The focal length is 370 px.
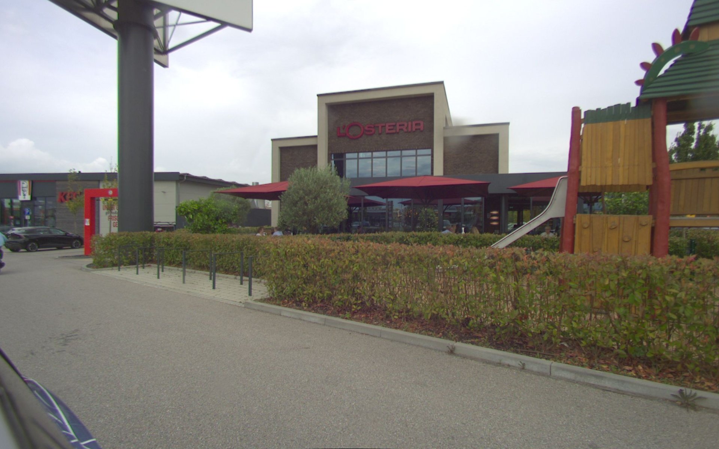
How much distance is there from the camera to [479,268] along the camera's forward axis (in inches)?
169

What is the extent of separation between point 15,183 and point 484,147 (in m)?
44.6

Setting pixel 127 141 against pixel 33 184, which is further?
pixel 33 184

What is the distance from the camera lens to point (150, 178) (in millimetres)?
14455

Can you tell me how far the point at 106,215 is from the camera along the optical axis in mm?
33963

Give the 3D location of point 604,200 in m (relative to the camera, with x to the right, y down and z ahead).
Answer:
(4.76, -0.42, 7.08)

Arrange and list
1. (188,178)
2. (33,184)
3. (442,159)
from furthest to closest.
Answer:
(33,184), (188,178), (442,159)

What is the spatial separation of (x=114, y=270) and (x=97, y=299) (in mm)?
5423

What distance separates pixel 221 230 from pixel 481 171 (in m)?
14.9

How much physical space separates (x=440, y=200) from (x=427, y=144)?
559 centimetres

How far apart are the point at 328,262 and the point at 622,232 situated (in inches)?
182

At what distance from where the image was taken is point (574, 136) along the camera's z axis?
23.0ft

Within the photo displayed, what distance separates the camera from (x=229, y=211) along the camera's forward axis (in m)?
13.5

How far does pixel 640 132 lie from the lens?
576 cm

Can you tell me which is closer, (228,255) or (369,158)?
(228,255)

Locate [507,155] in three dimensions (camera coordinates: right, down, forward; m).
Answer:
(8.58, -3.69, 20.81)

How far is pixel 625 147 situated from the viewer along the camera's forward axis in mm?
5882

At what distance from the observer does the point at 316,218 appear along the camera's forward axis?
9232 mm

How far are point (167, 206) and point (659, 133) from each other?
33.4m

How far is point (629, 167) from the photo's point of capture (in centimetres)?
583

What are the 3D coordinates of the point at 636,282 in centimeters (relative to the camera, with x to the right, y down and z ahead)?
(257, 53, 341)

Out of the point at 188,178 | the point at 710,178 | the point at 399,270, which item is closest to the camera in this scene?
the point at 399,270

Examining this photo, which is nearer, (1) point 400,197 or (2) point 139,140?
(2) point 139,140
